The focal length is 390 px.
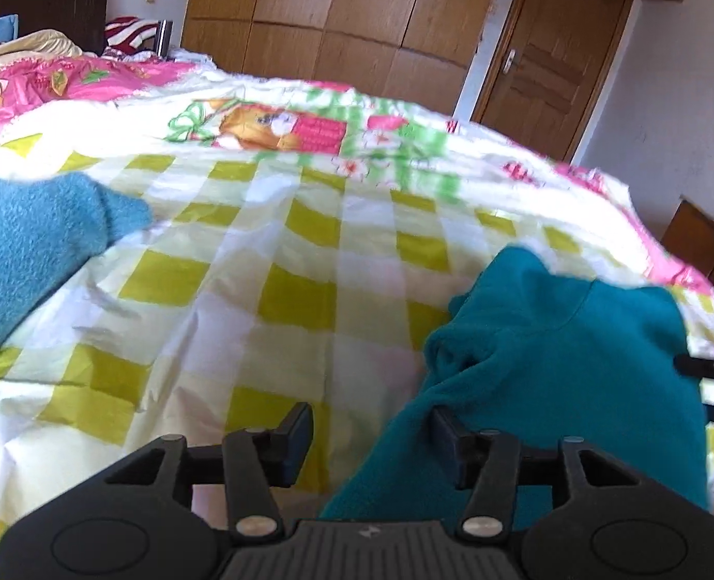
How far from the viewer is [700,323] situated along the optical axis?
465 millimetres

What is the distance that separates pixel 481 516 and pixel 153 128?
58.8cm

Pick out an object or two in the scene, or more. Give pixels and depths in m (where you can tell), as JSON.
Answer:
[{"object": "yellow-checked bedspread", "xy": [272, 294], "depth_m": 0.257}, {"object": "teal fleece garment", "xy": [561, 356]}, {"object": "wooden wardrobe", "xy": [345, 19], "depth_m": 1.699}]

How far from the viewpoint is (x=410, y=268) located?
1.112ft

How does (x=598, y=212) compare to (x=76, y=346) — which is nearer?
(x=76, y=346)

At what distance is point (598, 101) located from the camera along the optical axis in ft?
7.543

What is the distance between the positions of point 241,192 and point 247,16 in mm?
1976

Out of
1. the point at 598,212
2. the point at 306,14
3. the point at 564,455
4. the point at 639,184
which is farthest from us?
the point at 639,184

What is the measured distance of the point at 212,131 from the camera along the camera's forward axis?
491mm

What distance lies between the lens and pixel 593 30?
196.5cm

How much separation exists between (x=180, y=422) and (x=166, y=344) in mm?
52

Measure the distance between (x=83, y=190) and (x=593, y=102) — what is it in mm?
3213

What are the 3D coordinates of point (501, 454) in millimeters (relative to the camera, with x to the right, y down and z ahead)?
(35, 39, 83)

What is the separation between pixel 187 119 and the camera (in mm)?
494

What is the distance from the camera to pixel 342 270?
30.9 centimetres

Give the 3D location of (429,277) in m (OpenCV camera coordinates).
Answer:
(0.064, -0.012, 0.337)

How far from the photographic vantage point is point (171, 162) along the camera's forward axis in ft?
1.352

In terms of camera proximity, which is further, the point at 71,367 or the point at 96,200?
the point at 96,200
